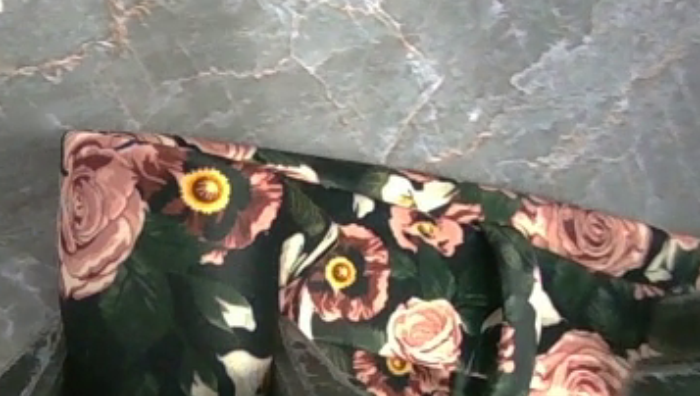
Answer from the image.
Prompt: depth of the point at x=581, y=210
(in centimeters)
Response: Maybe 22.5 centimeters.

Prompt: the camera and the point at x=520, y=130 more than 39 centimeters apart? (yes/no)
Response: No.

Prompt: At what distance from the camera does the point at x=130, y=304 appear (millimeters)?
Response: It's 117 millimeters away.

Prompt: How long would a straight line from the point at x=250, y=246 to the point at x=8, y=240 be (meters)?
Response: 0.064 meters

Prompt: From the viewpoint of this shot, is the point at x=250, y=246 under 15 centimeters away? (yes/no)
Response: Yes.

